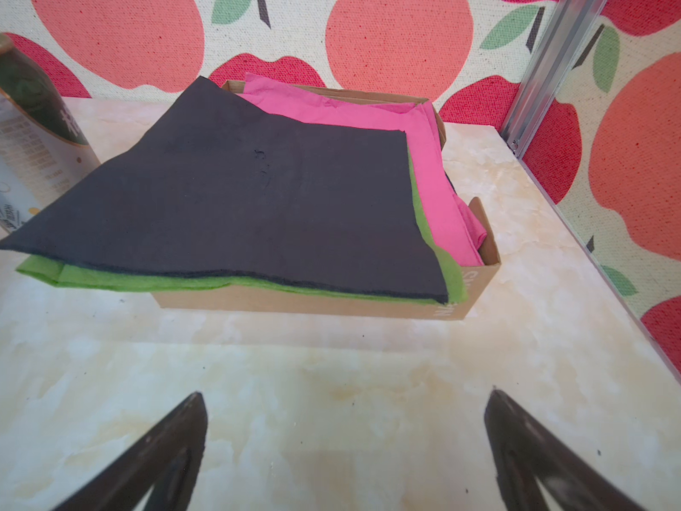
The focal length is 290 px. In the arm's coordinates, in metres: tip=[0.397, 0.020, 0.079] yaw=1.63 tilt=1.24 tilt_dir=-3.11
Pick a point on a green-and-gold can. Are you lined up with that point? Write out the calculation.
Green-and-gold can: pixel (13, 151)
Where the gripper would land if lowered straight down: (331, 453)
Gap right in the image ≈ -0.175 m
Gap up in the image ≈ 0.110 m
Image right, in the arm's axes = (cos(yaw), sin(yaw)) = (cos(1.63), sin(1.63)) = (-0.059, 0.998)
Image up, in the arm's axes = (-sin(yaw), cos(yaw)) = (-0.998, -0.059)
Move = gap right × image right + gap up × image up = -0.175 × (-0.059, 0.998) + 0.110 × (-0.998, -0.059) = (-0.099, -0.181) m
Target = tip + move = (0.397, 0.020) + (-0.099, -0.181) = (0.298, -0.161) m
Distance to move = √((-0.099)² + (-0.181)²) = 0.206 m
Lined up (within 0.02 m)? 0.206 ≥ 0.02, so no
